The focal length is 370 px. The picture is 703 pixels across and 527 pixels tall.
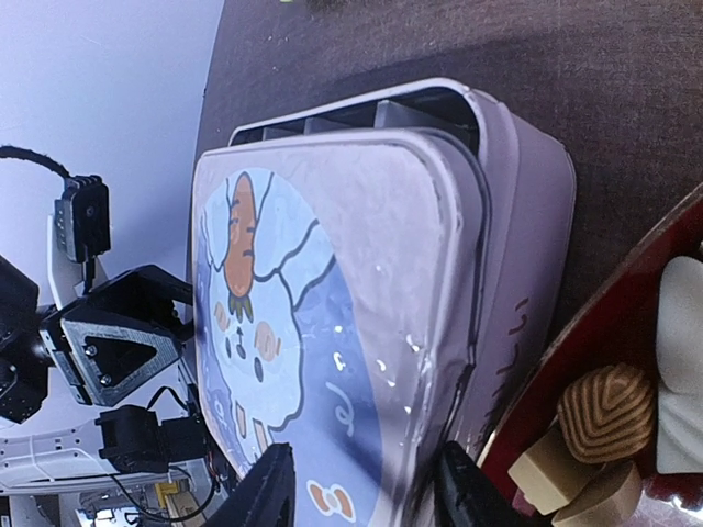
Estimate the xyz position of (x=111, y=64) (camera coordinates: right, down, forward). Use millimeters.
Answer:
(-395, -316, 450)

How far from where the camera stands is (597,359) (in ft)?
0.304

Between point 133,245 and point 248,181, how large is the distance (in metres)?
0.515

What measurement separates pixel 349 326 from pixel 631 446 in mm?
86

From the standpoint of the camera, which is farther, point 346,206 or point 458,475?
point 346,206

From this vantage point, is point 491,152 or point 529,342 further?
point 529,342

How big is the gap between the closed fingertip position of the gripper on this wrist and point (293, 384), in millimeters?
38

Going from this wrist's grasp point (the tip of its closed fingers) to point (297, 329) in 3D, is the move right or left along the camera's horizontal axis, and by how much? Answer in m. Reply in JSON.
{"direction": "left", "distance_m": 0.021}

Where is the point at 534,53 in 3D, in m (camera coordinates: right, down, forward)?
(0.067, -0.079, 0.115)

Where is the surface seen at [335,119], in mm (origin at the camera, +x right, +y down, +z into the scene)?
(-8, -56, 139)

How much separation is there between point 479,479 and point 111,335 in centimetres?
19.9

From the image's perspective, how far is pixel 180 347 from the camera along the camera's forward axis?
19.0cm

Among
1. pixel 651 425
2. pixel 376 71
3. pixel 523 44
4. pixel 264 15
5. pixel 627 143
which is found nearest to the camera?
pixel 651 425

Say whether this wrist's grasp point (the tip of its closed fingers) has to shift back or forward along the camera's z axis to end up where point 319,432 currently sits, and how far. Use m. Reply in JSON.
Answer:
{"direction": "forward", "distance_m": 0.018}

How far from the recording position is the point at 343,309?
98 mm

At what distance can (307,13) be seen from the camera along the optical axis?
254mm

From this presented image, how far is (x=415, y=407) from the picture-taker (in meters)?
0.080

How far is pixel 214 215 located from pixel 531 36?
0.525 ft

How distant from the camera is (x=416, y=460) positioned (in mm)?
81

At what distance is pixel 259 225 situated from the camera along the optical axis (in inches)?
5.21

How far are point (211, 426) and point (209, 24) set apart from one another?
2.074 feet

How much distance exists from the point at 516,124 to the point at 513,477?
106 mm

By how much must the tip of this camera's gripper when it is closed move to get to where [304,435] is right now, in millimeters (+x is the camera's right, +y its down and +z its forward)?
(-19, 5, 25)

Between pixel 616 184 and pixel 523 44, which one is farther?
pixel 523 44

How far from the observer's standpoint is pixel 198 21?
51.5 centimetres

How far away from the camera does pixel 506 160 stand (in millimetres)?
78

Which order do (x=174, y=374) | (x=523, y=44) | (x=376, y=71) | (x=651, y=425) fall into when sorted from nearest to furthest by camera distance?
1. (x=651, y=425)
2. (x=523, y=44)
3. (x=376, y=71)
4. (x=174, y=374)
